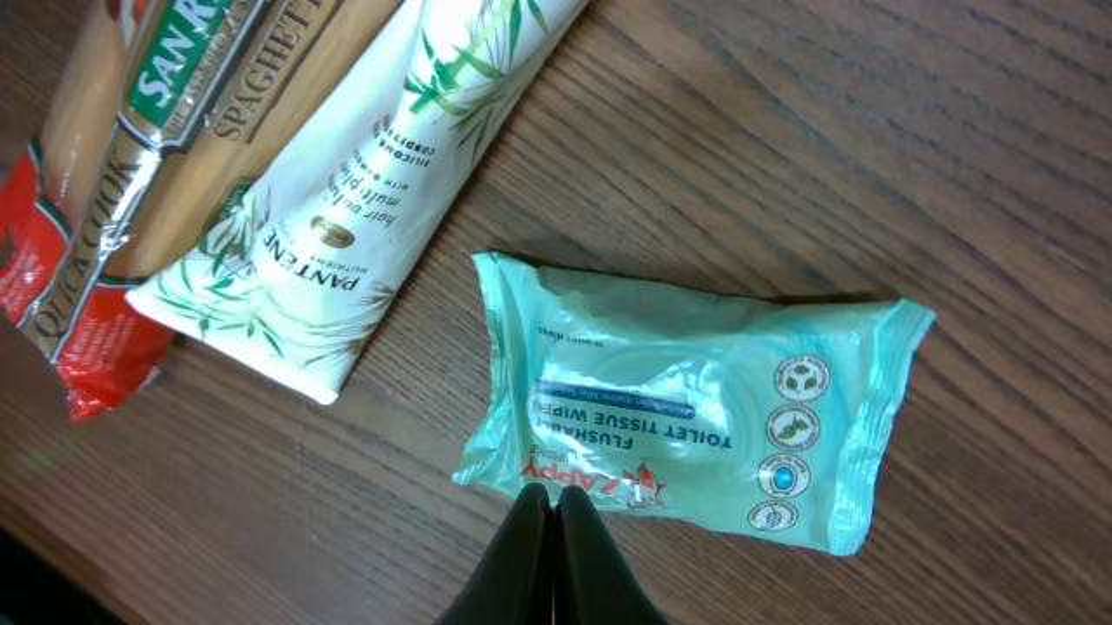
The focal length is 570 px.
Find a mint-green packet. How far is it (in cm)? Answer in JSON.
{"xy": [692, 401], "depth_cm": 16.3}
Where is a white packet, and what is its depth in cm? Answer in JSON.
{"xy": [284, 285], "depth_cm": 16.6}
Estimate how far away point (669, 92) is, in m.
0.17
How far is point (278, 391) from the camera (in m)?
0.23
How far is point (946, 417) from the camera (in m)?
0.17
